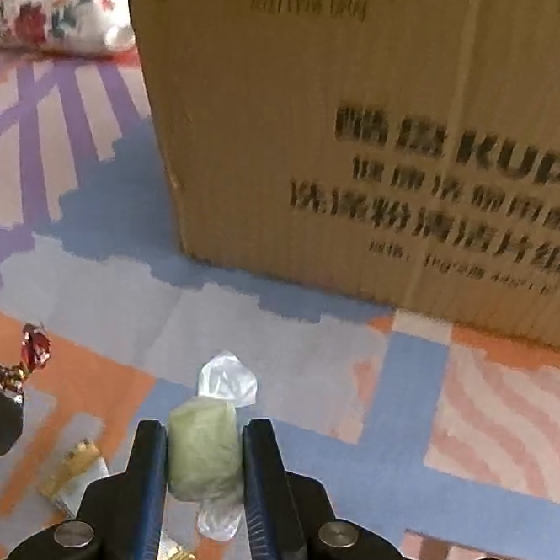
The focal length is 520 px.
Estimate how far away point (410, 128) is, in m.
0.138
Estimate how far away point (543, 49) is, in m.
0.100
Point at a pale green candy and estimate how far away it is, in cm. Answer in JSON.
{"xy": [202, 443], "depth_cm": 11.4}
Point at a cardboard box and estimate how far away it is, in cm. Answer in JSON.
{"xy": [450, 104], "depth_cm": 12.6}
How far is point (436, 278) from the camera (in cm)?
18.1
